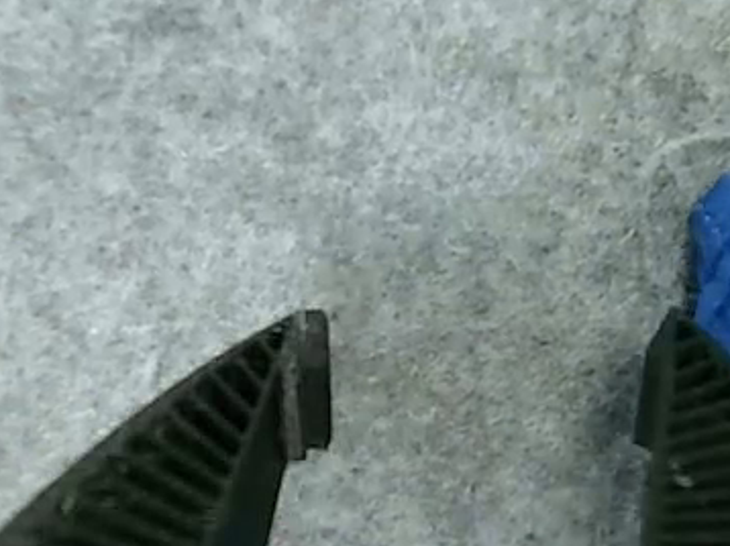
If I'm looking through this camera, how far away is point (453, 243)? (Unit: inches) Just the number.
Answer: 5.5
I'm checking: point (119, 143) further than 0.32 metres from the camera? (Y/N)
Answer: N
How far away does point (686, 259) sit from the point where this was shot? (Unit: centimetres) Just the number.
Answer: 14.6
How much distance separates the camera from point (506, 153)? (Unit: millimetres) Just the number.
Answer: 138
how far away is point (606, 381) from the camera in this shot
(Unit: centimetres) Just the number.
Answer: 15.0
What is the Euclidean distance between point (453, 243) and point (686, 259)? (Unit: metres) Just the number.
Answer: 0.037
